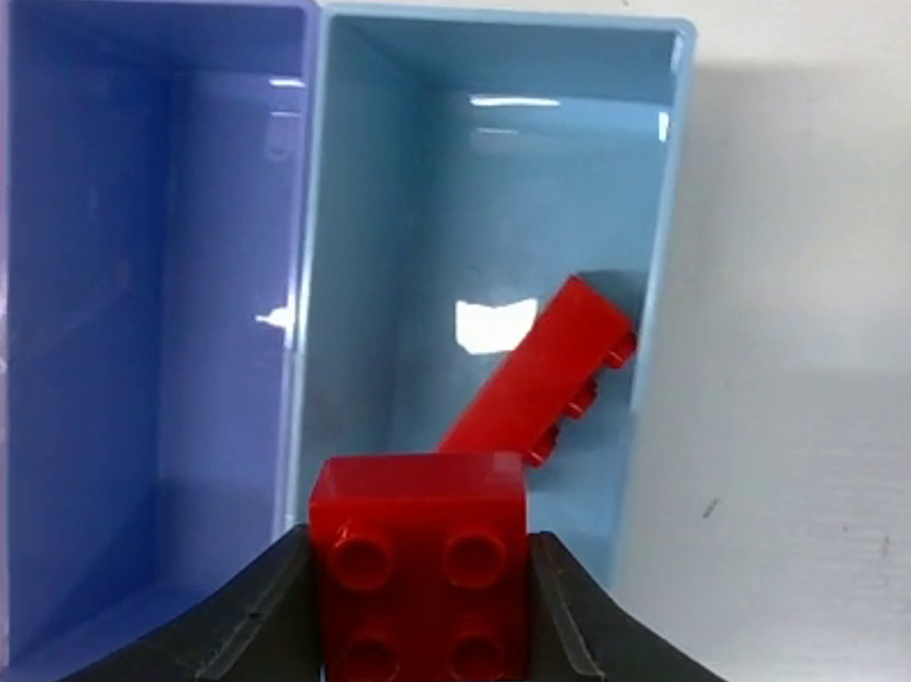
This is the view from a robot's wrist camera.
Question: Is 1 centimeter more than the distance from the fingertips to the red lego at column 417, row 532?
Answer: nope

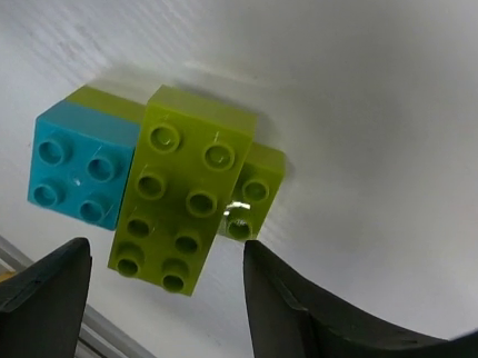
Question: Is 2 centimeters more than the distance from the fingertips to the smaller lime brick at column 259, row 179?
Answer: nope

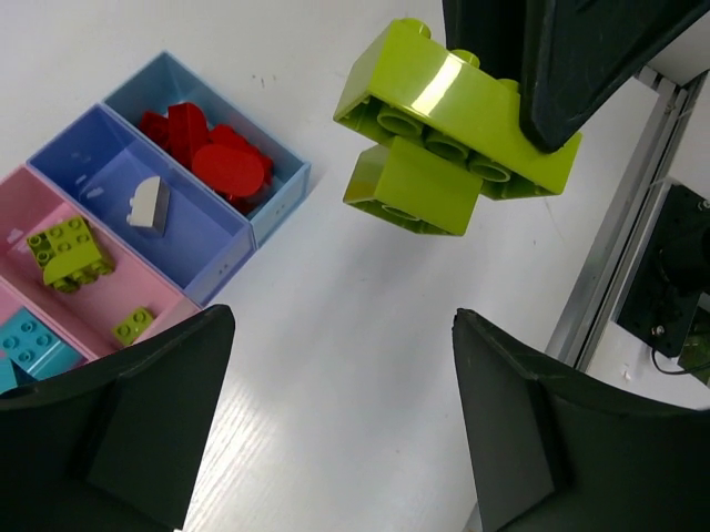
Question: Is 12 centimeters more than the distance from the fingertips to the smaller lime brick at column 122, row 331?
Answer: nope

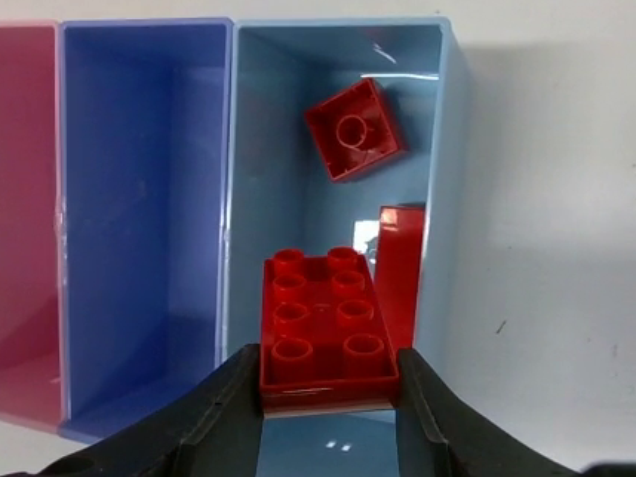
Question: Is 6 centimeters more than the distance from the fingertips to the red lego at column 355, row 128?
Answer: nope

